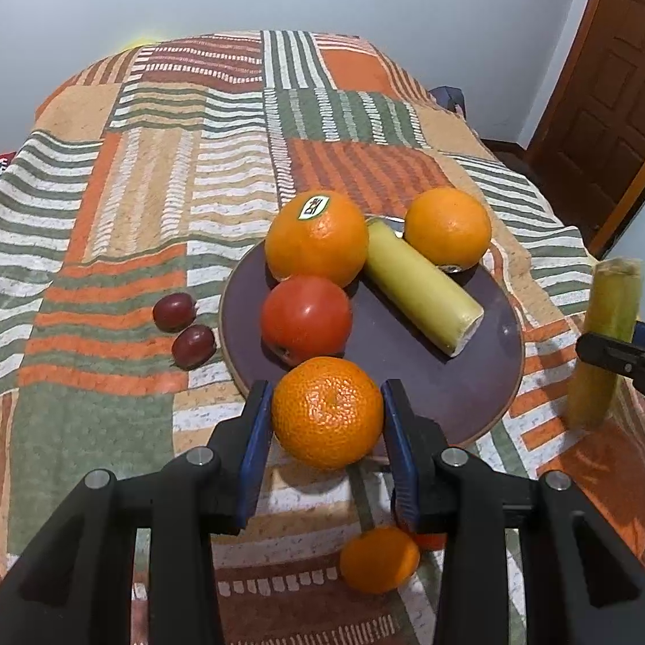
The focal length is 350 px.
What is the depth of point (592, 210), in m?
1.518
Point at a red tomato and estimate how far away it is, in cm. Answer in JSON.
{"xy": [307, 319], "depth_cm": 17.0}
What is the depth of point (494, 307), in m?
0.230
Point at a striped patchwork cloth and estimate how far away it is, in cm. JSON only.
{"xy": [27, 345], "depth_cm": 16.3}
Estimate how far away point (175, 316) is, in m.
0.195
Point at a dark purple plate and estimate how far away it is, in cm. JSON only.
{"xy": [463, 392], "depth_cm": 19.2}
